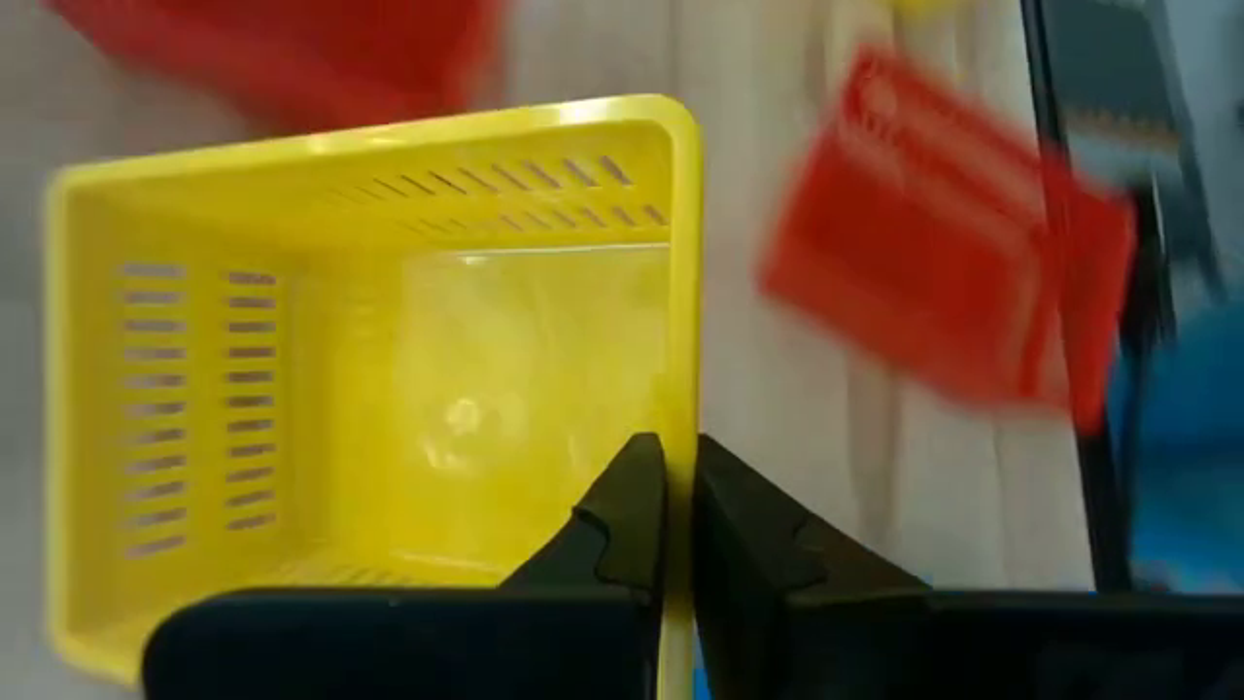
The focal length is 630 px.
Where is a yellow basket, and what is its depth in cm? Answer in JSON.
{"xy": [374, 327], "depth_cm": 17.7}
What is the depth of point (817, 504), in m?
0.279
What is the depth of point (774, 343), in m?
0.293
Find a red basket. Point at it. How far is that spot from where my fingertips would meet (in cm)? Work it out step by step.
Where the fingertips would meet: at (684, 466), depth ≈ 11.0 cm
Red basket: at (953, 251), depth ≈ 32.9 cm
Forward = object depth - fingertip depth = 32.9 - 11.0 = 21.9 cm
Right of the fingertips ≈ 16.2 cm
Down from the fingertips ≈ -7.4 cm
Distance = √(forward² + right² + down²) = √(21.9² + 16.2² + (-7.4)²) = 28.2 cm
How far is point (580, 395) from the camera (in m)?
0.159
